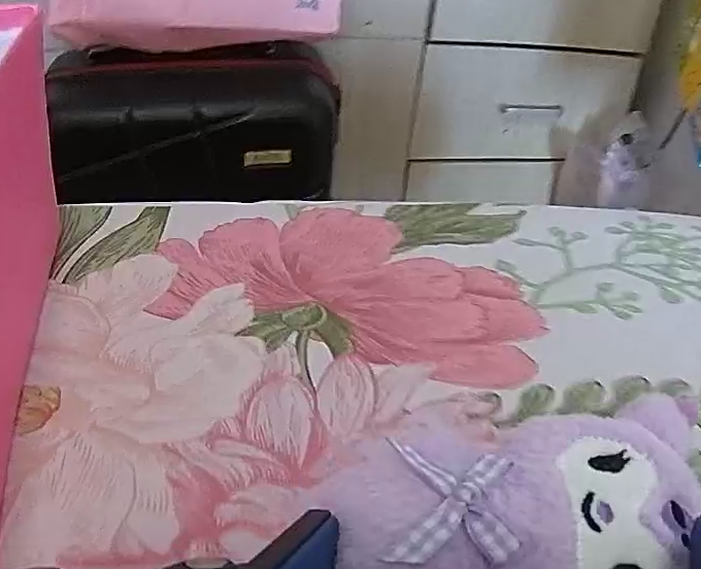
Q: Which of the surface at (101, 401) and the surface at (504, 146) is at the greater distance from the camera?
A) the surface at (101, 401)
B) the surface at (504, 146)
A: B
Q: Tell me how much more distant the surface at (342, 331) is than the surface at (388, 520).
A) 16.1 centimetres
B) 54.3 centimetres
C) 29.6 centimetres
A: A
Q: Looking at this photo, what's the depth of the surface at (296, 378)?
A) 6.8 centimetres
B) 14.0 centimetres
C) 28.6 centimetres
A: C
